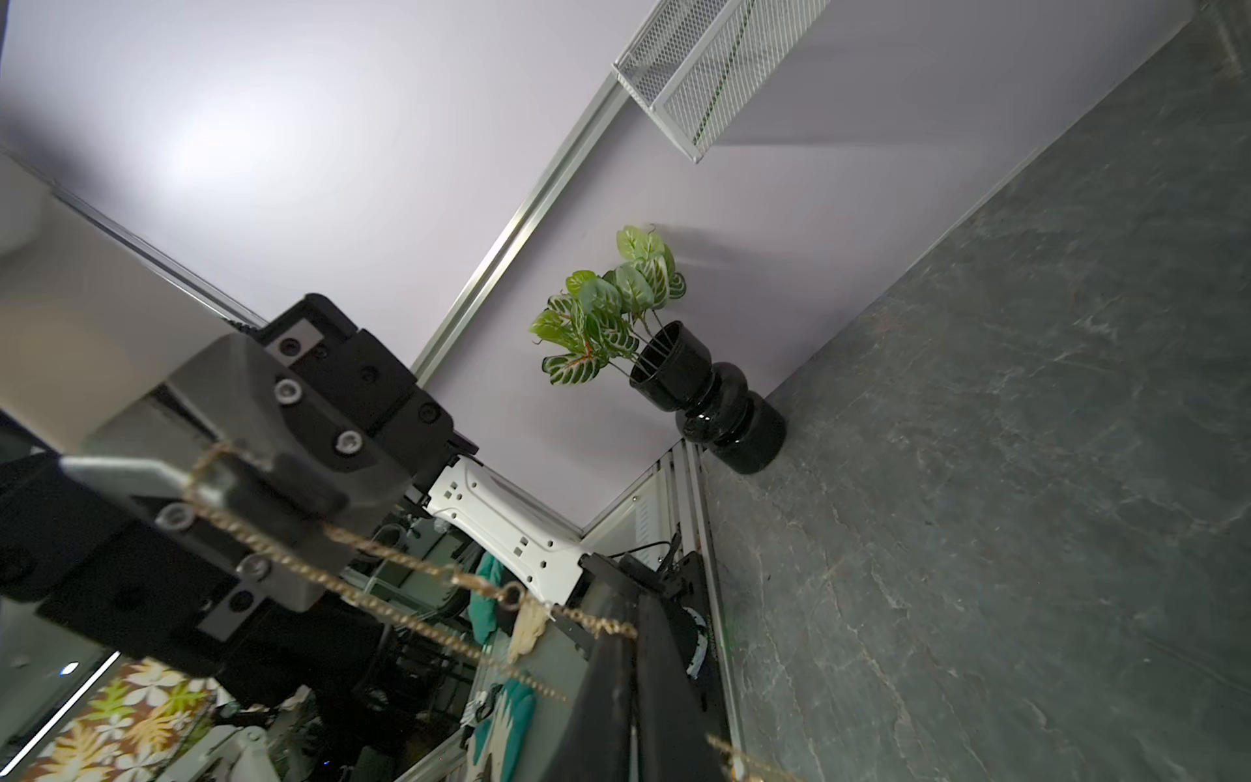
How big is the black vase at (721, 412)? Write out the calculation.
True span ≈ 19.5 cm
Opposite edges: (650, 342), (771, 460)
Apparent span = √((771 − 650)² + (460 − 342)²) = 169 px
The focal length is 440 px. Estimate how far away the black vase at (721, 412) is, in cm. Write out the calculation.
Depth = focal length × true span ÷ apparent span = 440 × 19.5 ÷ 169 = 50.8 cm
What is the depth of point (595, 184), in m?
0.53
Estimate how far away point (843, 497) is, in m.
0.42
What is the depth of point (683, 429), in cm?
52.6
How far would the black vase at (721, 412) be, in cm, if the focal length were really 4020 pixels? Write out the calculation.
Depth = focal length × true span ÷ apparent span = 4020 × 19.5 ÷ 169 = 463.8 cm
